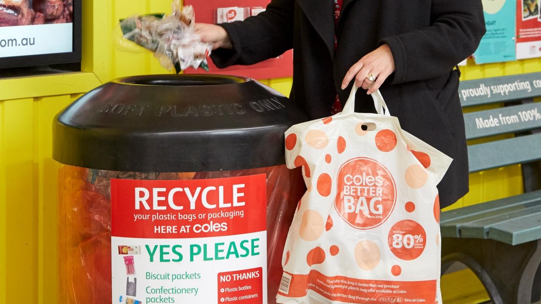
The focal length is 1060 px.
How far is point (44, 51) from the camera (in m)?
3.065
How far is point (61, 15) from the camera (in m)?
3.083
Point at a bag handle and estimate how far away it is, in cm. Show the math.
Pixel: (376, 103)
Edge pixels: (345, 101), (386, 105)
Size in the image = √((386 − 345)² + (105 − 101)²) = 41 px
True size ≈ 9.8 cm
Depth = focal length × true size ÷ size in the image = 1060 × 9.8 ÷ 41 = 253.4 cm
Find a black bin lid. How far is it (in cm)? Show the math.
Pixel: (176, 126)
Edge pixels: (53, 130), (306, 119)
Size in the image = √((306 − 53)² + (130 − 119)²) = 253 px
True size ≈ 58.5 cm
Depth = focal length × true size ÷ size in the image = 1060 × 58.5 ÷ 253 = 245.1 cm
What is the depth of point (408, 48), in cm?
253.0
